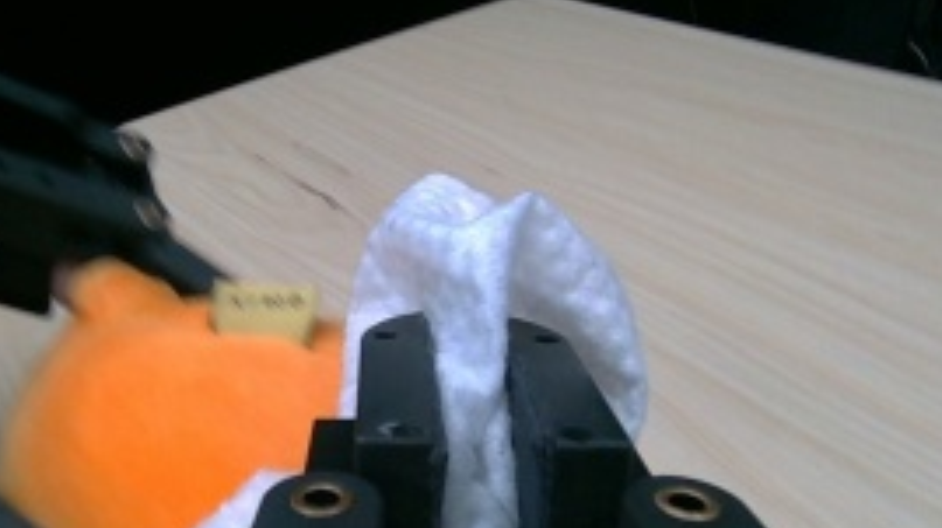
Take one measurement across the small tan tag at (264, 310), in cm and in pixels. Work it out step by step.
True size ≈ 2.2 cm
Endpoints: (210, 303), (318, 318)
Size in the image = √((318 − 210)² + (318 − 303)²) = 109 px
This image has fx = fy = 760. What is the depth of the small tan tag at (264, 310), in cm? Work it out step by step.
Depth = focal length × true size / size in the image = 760 × 2.2 / 109 = 15.3 cm
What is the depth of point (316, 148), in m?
0.446
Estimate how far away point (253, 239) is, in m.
0.371
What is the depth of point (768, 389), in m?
0.260
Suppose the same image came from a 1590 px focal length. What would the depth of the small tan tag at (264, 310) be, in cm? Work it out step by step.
Depth = focal length × true size / size in the image = 1590 × 2.2 / 109 = 32.1 cm
